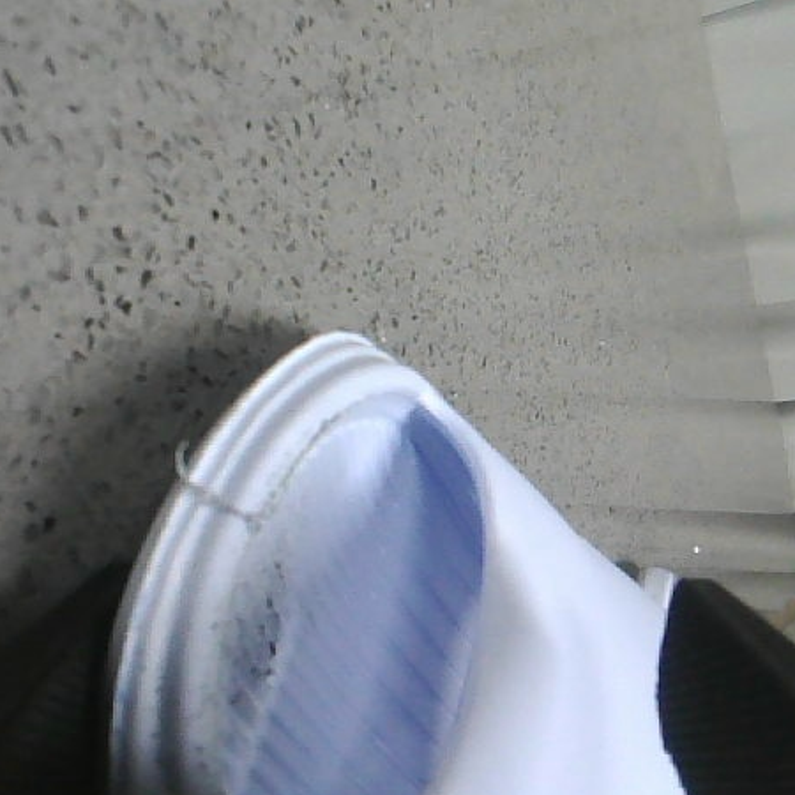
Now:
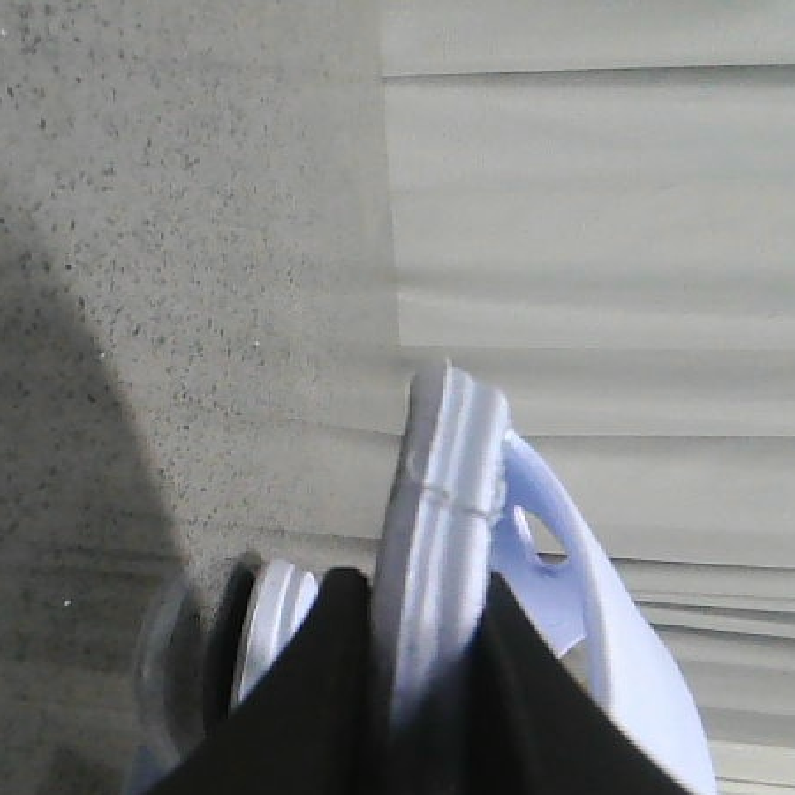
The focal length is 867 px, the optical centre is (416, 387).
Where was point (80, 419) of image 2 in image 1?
hidden
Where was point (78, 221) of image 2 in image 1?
[417, 270]
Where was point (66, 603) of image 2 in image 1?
hidden
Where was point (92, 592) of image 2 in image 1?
hidden
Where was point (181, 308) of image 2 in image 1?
[523, 328]
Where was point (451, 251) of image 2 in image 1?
out of view
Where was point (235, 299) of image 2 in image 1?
[575, 304]
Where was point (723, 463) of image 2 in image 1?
out of view
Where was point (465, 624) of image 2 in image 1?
moved
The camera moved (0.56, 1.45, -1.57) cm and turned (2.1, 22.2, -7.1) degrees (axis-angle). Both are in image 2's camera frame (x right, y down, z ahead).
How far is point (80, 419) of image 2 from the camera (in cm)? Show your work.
Same point in image 1: hidden, so can't triangulate
Depth by eye ≈ 22.0 cm
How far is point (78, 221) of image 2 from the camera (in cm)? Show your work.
Same point in image 1: (417, 270)
Lens distortion: small
With the camera's turn undone = (417, 270) rotated by (-2.1, -22.2, 7.1) degrees = (79, 274)
Disparity in y = 274 - 221 = 53 px
Pixels from centre = 274 - 387 = -113 px
Depth = (focal length × move down - pixels from centre × move ahead) / disparity = (867 × 1.45 - (-113) × (-1.57)) / 53 = (1257.15 - 177.41) / 53 = 1079.74 / 53 = 20.4 cm
